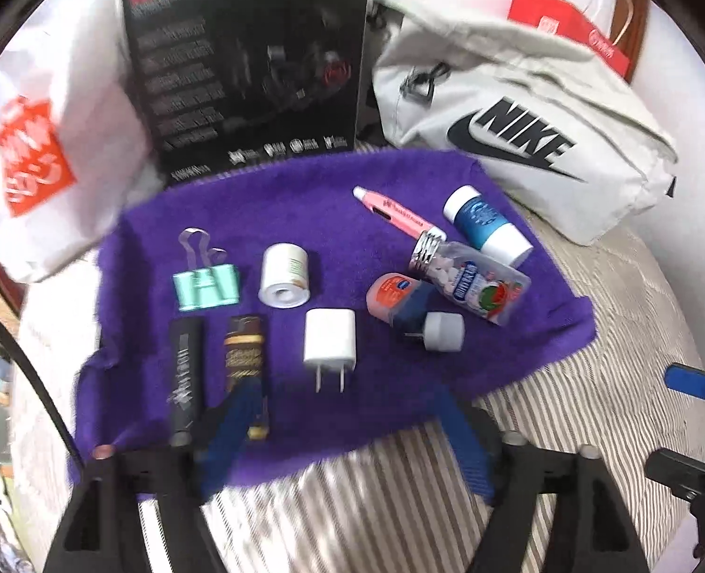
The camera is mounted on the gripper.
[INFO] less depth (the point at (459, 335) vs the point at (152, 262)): the point at (459, 335)
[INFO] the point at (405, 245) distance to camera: 22.1 centimetres
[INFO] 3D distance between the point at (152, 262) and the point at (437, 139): 28.6 centimetres
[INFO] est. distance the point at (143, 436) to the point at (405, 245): 22.4 centimetres
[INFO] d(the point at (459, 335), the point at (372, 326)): 5.5 centimetres
